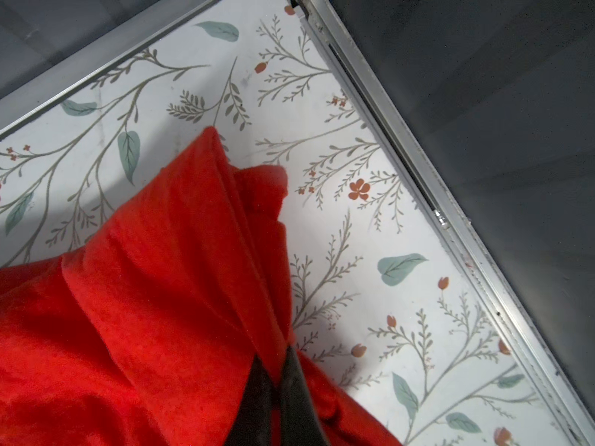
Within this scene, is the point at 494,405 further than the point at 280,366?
Yes

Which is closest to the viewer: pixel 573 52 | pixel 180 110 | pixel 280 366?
pixel 280 366

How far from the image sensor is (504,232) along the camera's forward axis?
0.199 meters

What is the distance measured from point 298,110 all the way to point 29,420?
0.222 m

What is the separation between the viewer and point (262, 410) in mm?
64

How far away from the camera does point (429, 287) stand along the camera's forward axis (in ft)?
0.568

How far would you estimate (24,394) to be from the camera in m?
0.120

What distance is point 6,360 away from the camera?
11.3 cm

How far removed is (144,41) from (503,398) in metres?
0.338

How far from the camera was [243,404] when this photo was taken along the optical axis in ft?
0.220

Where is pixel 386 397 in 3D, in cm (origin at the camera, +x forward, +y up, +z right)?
(16.8, -10.5, 5.6)

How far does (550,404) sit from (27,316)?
1.024ft

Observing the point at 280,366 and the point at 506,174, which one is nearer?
the point at 280,366

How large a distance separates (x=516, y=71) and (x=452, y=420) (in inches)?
7.64

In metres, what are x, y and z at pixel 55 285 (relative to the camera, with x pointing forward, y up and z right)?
(0.127, -0.032, -0.132)

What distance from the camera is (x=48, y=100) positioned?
6.34 inches

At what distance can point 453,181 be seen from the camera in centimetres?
21.5
